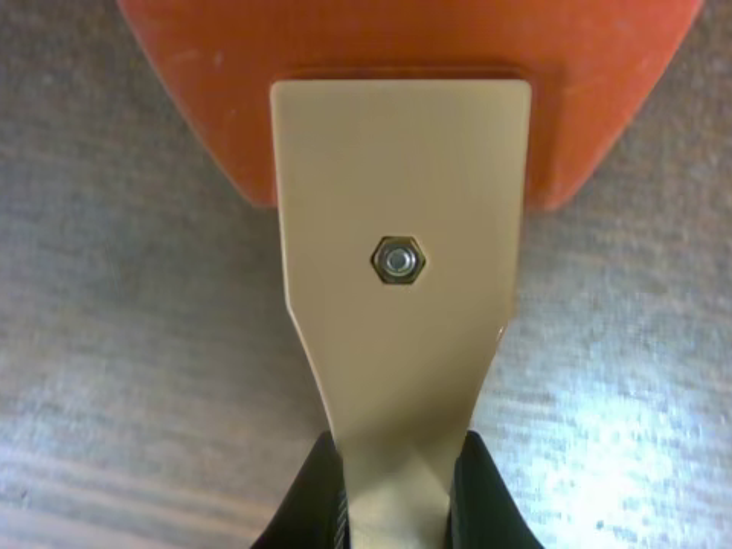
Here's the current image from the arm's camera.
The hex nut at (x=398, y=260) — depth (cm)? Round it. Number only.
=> 7
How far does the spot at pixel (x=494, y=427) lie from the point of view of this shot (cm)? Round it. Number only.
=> 10
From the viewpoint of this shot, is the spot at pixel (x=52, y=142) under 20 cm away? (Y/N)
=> Y
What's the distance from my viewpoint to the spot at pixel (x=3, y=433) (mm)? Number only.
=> 119
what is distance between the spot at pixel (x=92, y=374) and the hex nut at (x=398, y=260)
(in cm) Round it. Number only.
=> 8
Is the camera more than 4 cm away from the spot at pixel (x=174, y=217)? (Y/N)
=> Y
